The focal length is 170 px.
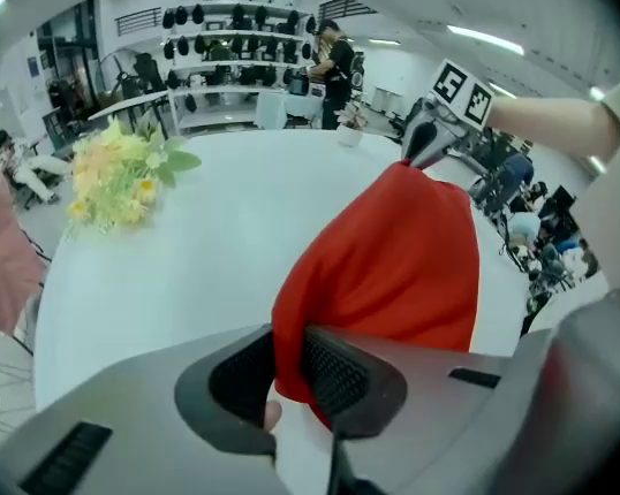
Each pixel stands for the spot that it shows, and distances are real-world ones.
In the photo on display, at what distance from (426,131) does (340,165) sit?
17.8 cm

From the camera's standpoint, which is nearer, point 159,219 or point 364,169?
point 159,219

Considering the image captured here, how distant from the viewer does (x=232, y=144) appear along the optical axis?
28.6 cm

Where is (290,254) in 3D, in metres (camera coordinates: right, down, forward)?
(-0.019, 0.008, 0.174)

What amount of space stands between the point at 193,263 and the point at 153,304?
51mm

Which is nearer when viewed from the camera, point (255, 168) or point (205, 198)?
point (205, 198)

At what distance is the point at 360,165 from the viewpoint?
0.335 metres

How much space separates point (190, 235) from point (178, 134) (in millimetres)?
2880

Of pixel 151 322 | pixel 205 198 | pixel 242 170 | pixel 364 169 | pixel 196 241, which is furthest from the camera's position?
pixel 364 169

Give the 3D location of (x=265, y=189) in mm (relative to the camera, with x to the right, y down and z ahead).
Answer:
(-60, -80, 224)

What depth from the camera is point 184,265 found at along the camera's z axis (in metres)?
0.137

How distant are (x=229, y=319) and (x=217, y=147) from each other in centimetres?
30.4

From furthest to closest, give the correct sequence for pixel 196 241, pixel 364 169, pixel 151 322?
pixel 364 169 > pixel 196 241 > pixel 151 322

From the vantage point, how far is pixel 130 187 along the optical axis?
0.398 ft

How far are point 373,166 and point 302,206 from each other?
0.232 meters

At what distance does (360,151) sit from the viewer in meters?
0.384

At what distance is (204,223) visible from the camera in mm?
168

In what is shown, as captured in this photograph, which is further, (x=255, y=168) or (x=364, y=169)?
(x=364, y=169)

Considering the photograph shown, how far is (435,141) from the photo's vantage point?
0.229 meters

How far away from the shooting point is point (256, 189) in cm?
22.0

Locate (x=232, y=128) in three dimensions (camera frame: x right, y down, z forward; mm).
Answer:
(-1184, -1876, 2203)

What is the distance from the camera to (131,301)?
0.338ft

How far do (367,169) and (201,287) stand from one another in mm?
348
